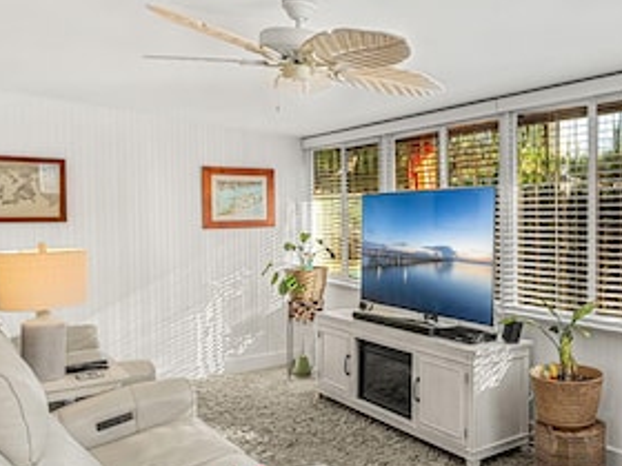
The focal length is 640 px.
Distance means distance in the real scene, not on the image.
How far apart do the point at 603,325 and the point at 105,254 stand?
154 inches

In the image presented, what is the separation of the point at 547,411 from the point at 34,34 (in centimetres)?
314

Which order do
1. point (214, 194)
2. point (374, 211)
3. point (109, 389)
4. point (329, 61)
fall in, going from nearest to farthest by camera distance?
point (329, 61)
point (109, 389)
point (374, 211)
point (214, 194)

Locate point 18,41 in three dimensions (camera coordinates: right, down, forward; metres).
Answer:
(-1.38, -0.95, 3.56)

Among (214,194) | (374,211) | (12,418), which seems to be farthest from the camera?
(214,194)

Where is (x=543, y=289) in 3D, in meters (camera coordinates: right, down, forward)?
(1.50, 0.37, 3.91)

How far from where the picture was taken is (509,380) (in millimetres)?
3708

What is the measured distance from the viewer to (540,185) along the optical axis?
3899mm

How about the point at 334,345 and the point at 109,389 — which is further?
the point at 334,345

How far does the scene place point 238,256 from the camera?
246 inches

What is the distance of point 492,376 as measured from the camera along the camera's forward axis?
3.63 m

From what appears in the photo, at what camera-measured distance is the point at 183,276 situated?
5.96m

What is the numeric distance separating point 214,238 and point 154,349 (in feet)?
3.50

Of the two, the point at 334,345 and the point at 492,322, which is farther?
the point at 334,345

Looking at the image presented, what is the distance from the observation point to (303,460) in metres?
3.91

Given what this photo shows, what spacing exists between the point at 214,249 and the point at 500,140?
117 inches

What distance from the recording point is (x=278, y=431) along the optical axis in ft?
14.6

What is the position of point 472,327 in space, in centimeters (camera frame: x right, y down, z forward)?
(104, 61, 399)

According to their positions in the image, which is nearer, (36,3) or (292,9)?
(292,9)

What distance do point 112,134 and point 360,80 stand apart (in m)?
3.38

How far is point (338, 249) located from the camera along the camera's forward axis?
6.15m

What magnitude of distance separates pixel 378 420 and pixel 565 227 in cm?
185

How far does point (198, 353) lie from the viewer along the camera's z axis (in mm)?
6037
